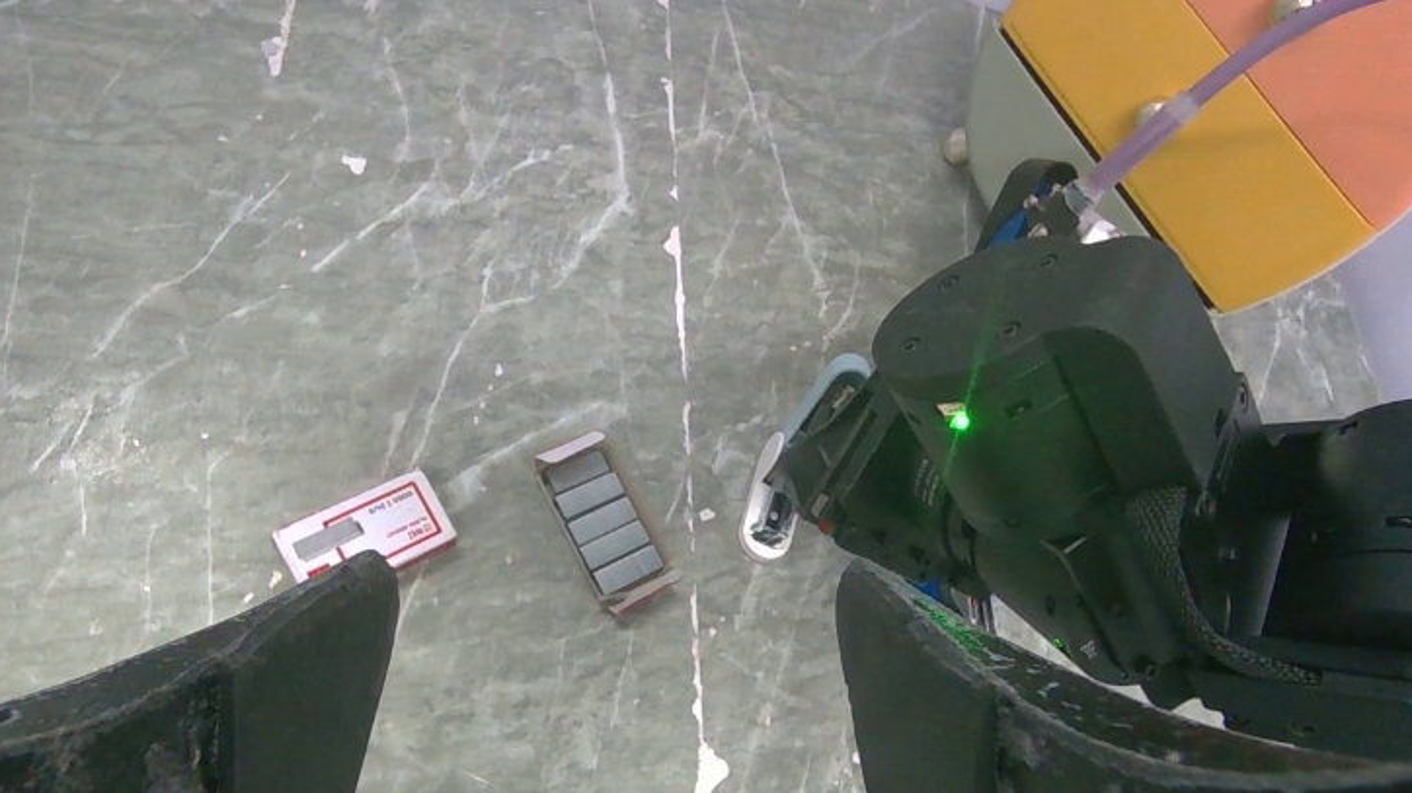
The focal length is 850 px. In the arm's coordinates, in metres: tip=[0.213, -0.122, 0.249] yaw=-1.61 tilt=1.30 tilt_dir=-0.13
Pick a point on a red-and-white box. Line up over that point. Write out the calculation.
Red-and-white box: pixel (389, 521)
Spot straight below the gripper: (441, 717)
Error right in the image ≈ -0.033 m
Error up in the image ≈ 0.080 m
Image right, in the arm's axes = (cos(yaw), sin(yaw)) = (cos(-1.61), sin(-1.61)) = (-0.039, -0.999)
Image up, in the arm's axes = (-sin(yaw), cos(yaw)) = (0.999, -0.039)
Move = error right * image right + error up * image up = -0.033 * (-0.039, -0.999) + 0.080 * (0.999, -0.039) = (0.081, 0.030) m
Target = tip + move = (0.213, -0.122) + (0.081, 0.030) = (0.294, -0.092) m
Length of the move = sqrt(0.081^2 + 0.030^2) = 0.086 m
Already lined up (within 0.02 m)? 0.086 >= 0.02, so no
